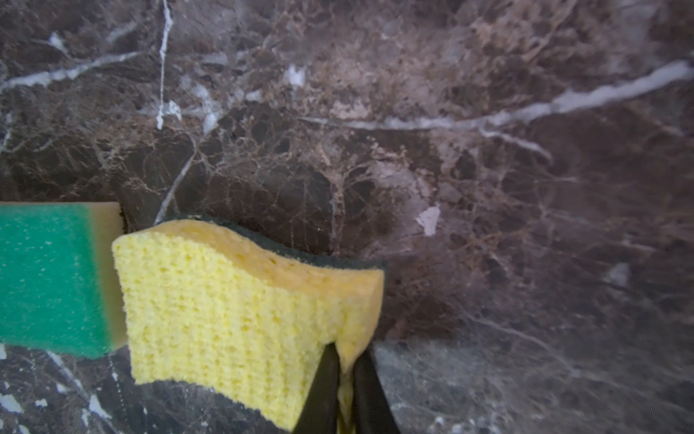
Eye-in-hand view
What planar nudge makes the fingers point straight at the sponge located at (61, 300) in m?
left by 0.134 m, up by 0.004 m

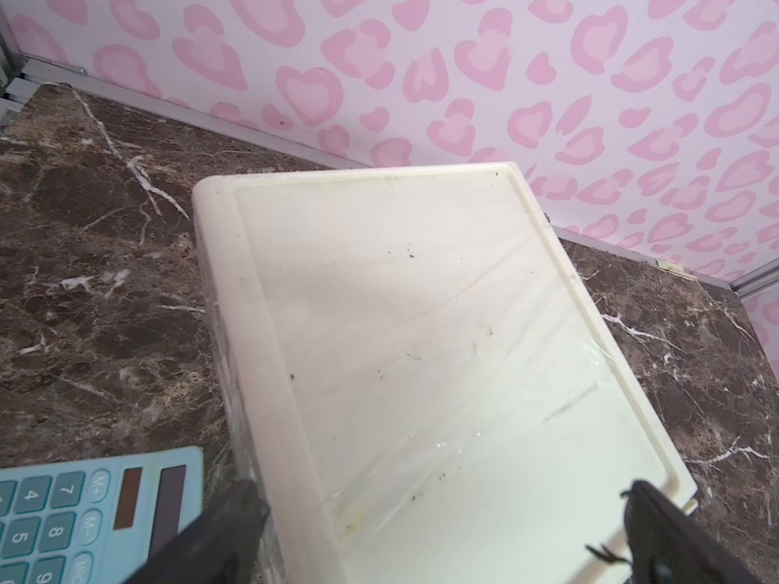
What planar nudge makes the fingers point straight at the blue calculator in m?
left by 0.243 m, down by 0.140 m

